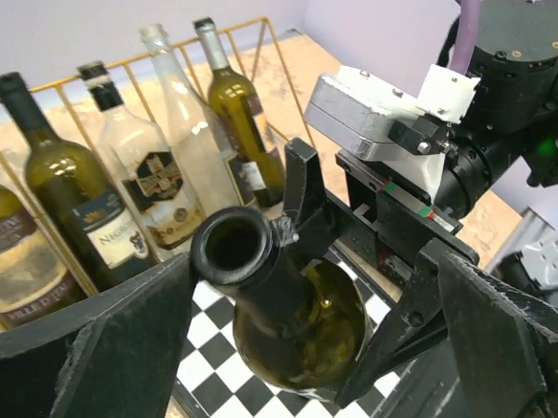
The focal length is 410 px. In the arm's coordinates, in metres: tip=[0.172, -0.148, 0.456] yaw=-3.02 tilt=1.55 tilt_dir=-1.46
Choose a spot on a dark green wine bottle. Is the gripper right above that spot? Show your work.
Dark green wine bottle: pixel (301, 327)
Spot straight below the gripper: (295, 300)
Gap right in the picture: about 0.009 m
Gap up in the picture: about 0.000 m
Picture right, in the arm's axes = (cos(yaw), sin(yaw)) = (cos(-3.02), sin(-3.02)) = (-0.993, -0.121)
Picture up, in the arm's axes = (-sin(yaw), cos(yaw)) = (0.121, -0.993)
Move = gap right * picture right + gap up * picture up = 0.009 * (-0.993, -0.121) + 0.000 * (0.121, -0.993) = (-0.009, -0.001) m
Target = tip + move = (0.172, -0.148) + (-0.009, -0.001) = (0.163, -0.149) m
Length of the move = sqrt((-0.009)^2 + (-0.001)^2) = 0.009 m
Lined up (within 0.02 m)? 0.009 < 0.02, so yes
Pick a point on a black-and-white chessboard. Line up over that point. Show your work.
Black-and-white chessboard: pixel (233, 396)
Spot straight below the gripper: (295, 300)
Gap right in the picture: about 0.010 m (measured in the arm's xy plane; from this camera angle, the point appears left of the landing spot)
Gap up in the picture: about 0.055 m (measured in the arm's xy plane; from this camera angle, the point appears below the landing spot)
Picture right, in the arm's axes = (cos(yaw), sin(yaw)) = (cos(-3.02), sin(-3.02)) = (-0.993, -0.121)
Picture up, in the arm's axes = (-sin(yaw), cos(yaw)) = (0.121, -0.993)
Move = gap right * picture right + gap up * picture up = 0.010 * (-0.993, -0.121) + 0.055 * (0.121, -0.993) = (-0.003, -0.056) m
Target = tip + move = (0.172, -0.148) + (-0.003, -0.056) = (0.169, -0.204) m
Length of the move = sqrt((-0.003)^2 + (-0.056)^2) = 0.056 m
Lined up already (within 0.02 m)? 0.056 >= 0.02, so no
